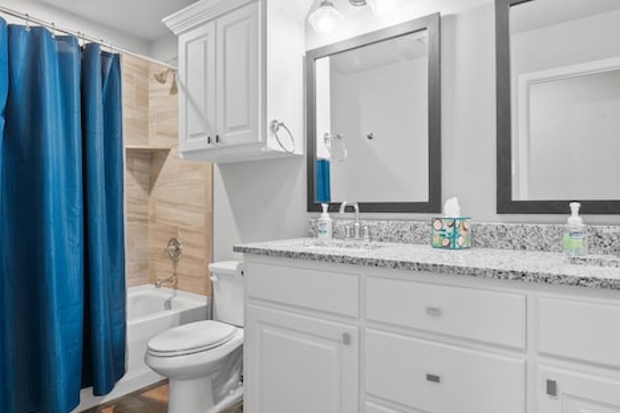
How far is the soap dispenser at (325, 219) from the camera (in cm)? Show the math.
Endpoints: (324, 202), (324, 240)
True size ≈ 18.6 cm
Size in pixels = 240 − 202 = 38 px
Focal length ≈ 410 px
Distance from the camera = focal length × true size ÷ size in pixels = 410 × 18.6 ÷ 38 = 200.7 cm
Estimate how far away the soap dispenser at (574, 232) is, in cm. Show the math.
Endpoints: (574, 201), (574, 257)
True size ≈ 18.0 cm
Size in pixels = 257 − 201 = 56 px
Distance from the camera = focal length × true size ÷ size in pixels = 410 × 18.0 ÷ 56 = 131.8 cm
